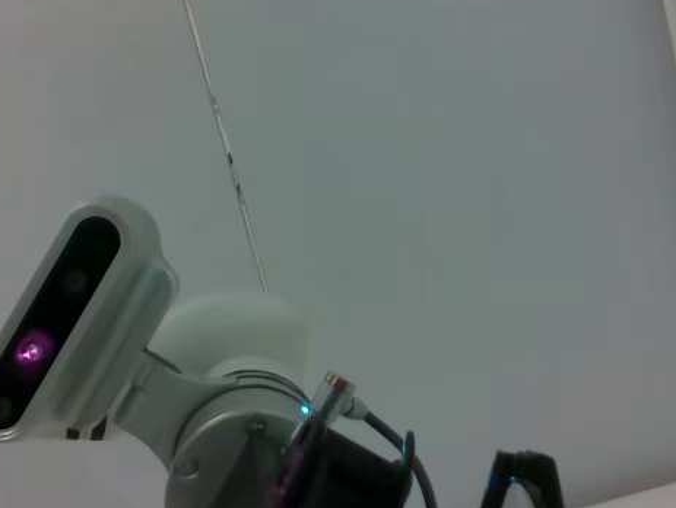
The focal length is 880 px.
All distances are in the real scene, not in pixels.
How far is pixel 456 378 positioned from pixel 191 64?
0.351m

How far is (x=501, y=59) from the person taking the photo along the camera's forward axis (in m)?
0.749

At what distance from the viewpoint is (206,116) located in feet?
2.370

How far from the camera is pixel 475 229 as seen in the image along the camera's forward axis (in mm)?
767

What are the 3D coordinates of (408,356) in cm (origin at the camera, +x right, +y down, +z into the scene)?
(6.2, 9.1, 77.5)

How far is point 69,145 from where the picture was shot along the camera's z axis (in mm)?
711

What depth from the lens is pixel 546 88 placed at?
758mm

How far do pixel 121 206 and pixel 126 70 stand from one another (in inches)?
17.34

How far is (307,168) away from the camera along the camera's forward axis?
29.09 inches

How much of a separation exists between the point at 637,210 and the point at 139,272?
0.584 meters

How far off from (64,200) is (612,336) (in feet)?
1.600

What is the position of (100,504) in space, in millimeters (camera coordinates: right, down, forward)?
(-205, 216, 753)

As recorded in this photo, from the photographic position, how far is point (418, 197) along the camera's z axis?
75.6 centimetres

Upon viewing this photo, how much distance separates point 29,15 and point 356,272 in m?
0.332

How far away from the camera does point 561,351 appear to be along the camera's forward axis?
31.23 inches

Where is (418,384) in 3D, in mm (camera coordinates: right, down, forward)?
(71, 116, 779)

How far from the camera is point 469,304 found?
0.775m

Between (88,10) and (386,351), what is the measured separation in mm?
371
